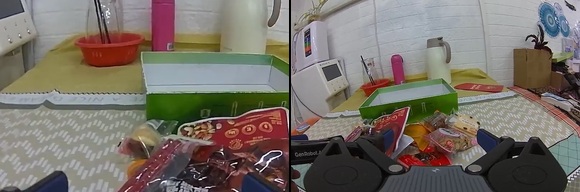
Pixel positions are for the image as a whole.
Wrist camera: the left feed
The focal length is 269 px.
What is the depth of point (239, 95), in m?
0.322
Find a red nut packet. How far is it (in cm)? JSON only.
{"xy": [250, 129], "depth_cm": 26.3}
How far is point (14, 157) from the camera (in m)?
0.301
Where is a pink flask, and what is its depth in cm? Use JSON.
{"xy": [162, 19], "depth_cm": 68.2}
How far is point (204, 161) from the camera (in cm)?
23.7
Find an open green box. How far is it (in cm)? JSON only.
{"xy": [238, 99], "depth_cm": 32.5}
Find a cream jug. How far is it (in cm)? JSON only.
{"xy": [248, 14], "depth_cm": 63.8}
